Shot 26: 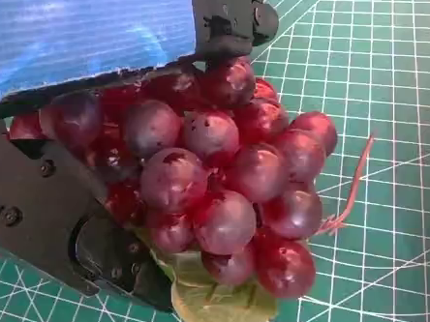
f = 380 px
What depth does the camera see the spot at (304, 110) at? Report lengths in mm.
Around 171 millimetres
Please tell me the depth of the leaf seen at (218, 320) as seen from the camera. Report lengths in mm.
Around 115 millimetres
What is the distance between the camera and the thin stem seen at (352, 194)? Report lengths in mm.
Around 147 millimetres
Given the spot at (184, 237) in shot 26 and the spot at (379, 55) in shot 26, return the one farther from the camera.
The spot at (379, 55) in shot 26
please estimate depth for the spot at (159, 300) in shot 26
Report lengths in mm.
Around 115 millimetres
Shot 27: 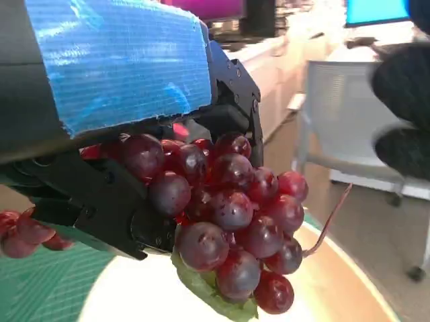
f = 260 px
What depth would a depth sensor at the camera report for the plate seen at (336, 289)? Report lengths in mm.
Around 239 millimetres
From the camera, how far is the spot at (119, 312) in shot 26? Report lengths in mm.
Around 136 millimetres
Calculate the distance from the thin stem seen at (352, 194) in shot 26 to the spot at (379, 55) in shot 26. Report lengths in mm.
Around 78 millimetres
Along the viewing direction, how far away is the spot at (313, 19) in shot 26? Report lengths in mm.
Around 202 millimetres
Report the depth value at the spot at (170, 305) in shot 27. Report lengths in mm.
Around 263 millimetres
